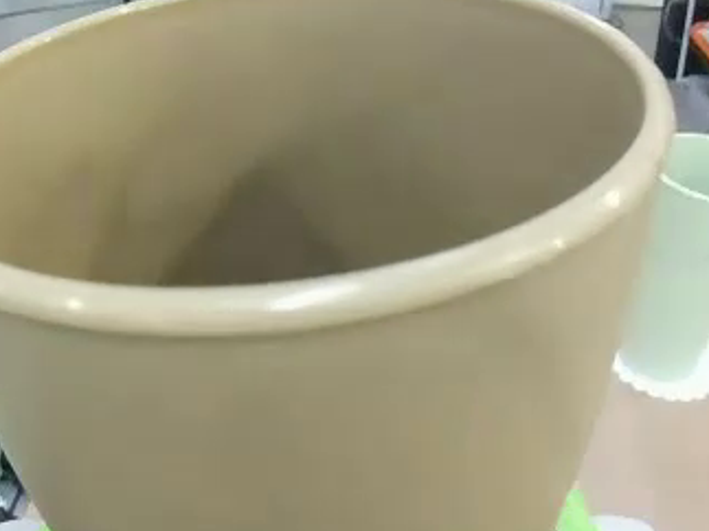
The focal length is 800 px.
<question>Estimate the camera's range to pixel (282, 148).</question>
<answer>0.126 metres from the camera.</answer>
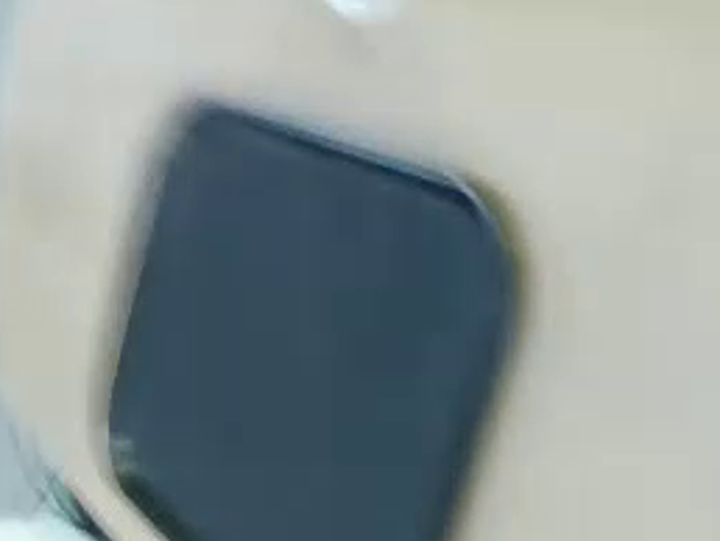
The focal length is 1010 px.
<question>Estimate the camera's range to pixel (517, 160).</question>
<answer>0.451 metres from the camera.</answer>
